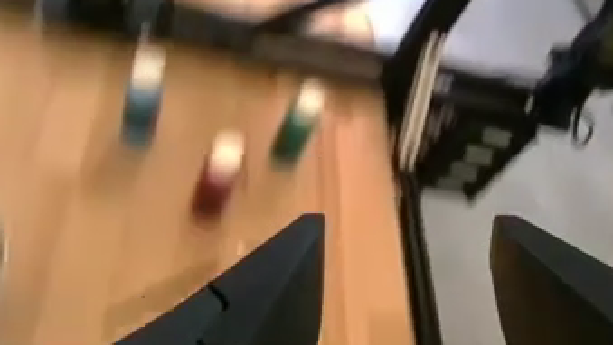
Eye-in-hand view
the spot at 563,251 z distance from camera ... 9 cm
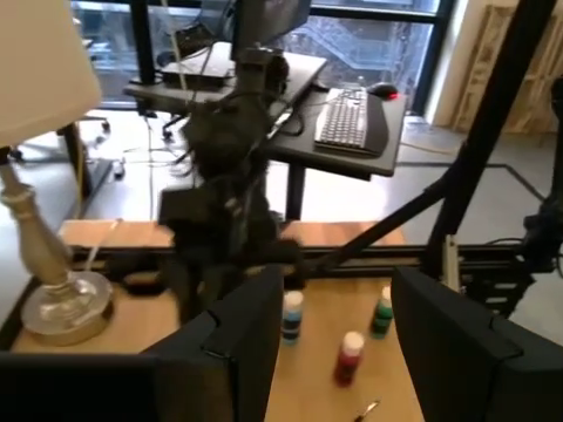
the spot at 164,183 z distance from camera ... 245 cm
